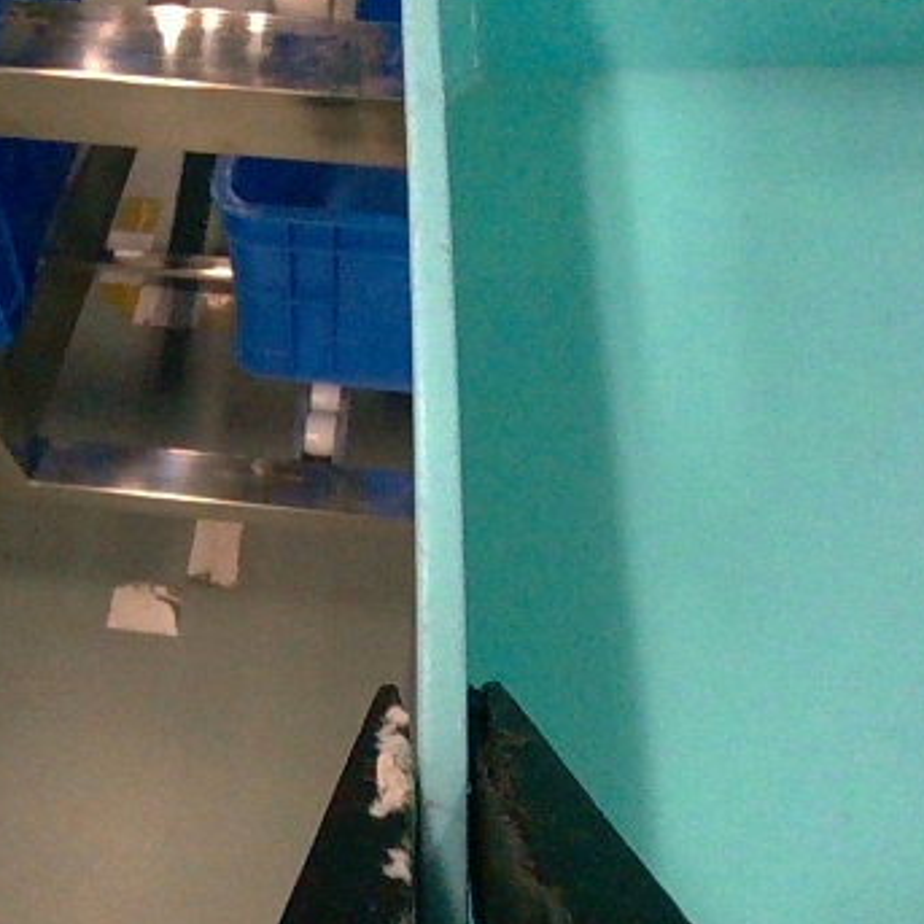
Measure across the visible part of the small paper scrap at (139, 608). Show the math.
True size ≈ 7.0 cm
Opposite edges: (112, 605), (176, 612)
Size in pixels = √((176 − 112)² + (612 − 605)²) = 64 px
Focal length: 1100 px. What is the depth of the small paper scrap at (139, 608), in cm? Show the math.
Depth = focal length × true size ÷ size in pixels = 1100 × 7.0 ÷ 64 = 120.3 cm
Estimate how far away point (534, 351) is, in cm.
20.8
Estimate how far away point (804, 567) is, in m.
0.19
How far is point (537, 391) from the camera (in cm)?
20.6
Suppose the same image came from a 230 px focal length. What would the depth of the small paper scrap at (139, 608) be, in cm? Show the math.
Depth = focal length × true size ÷ size in pixels = 230 × 7.0 ÷ 64 = 25.2 cm
